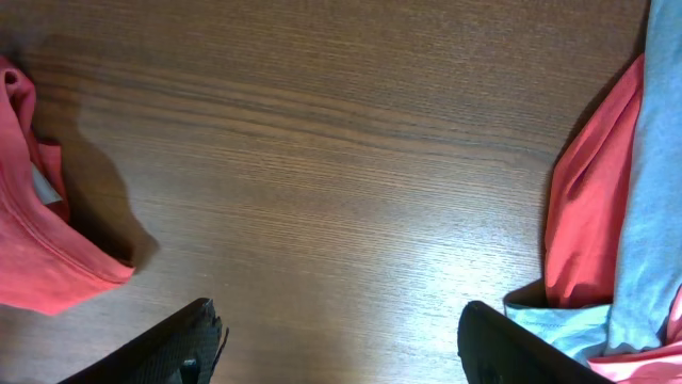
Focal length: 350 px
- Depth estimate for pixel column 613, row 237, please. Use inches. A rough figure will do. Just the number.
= 11
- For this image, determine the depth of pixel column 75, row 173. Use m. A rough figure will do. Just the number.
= 0.28
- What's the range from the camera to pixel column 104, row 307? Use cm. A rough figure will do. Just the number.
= 32
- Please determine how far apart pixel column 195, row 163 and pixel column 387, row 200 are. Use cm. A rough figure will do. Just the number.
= 15
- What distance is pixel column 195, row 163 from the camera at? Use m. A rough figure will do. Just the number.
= 0.27
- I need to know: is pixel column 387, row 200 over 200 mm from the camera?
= Yes
